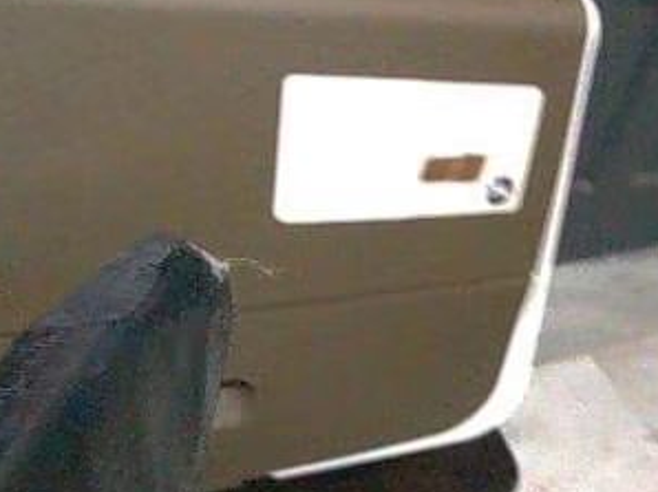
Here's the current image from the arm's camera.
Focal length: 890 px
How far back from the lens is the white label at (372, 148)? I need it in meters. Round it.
Approx. 0.30 m
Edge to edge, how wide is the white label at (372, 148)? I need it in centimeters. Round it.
Approx. 5 cm
